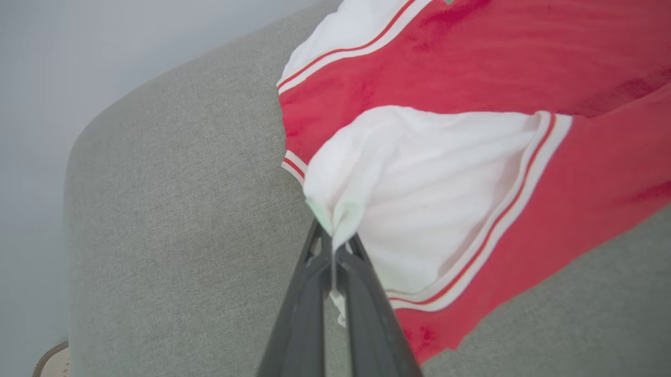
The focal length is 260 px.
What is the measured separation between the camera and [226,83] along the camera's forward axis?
0.279m

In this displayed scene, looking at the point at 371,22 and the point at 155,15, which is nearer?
the point at 371,22

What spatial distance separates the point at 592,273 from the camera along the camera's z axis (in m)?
0.169

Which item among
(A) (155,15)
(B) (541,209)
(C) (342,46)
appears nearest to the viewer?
(B) (541,209)

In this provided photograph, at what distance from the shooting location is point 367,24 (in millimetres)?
227

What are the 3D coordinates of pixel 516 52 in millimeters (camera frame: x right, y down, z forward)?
(160, -110, 219)

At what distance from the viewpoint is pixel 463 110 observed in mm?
209

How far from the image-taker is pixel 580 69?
206 mm

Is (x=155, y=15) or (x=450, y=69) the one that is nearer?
(x=450, y=69)

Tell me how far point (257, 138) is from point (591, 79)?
29.5 centimetres

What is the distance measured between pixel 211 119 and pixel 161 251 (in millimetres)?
140

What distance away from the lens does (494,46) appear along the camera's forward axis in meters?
0.223

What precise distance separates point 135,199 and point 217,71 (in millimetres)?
161

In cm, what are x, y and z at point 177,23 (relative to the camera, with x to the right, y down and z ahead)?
(-22.5, -22.5, 36.7)

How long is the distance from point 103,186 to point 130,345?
161 mm

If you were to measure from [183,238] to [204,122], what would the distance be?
0.393 ft

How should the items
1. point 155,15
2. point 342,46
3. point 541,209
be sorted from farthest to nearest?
point 155,15 > point 342,46 > point 541,209

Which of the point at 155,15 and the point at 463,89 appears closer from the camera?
the point at 463,89

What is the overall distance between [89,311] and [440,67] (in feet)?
1.315

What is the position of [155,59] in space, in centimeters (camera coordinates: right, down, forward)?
(-27.8, -18.8, 40.0)

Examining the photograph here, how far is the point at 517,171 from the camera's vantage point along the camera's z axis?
0.609ft

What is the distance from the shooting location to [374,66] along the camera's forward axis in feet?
0.732

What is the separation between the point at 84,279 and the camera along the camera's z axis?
0.246m
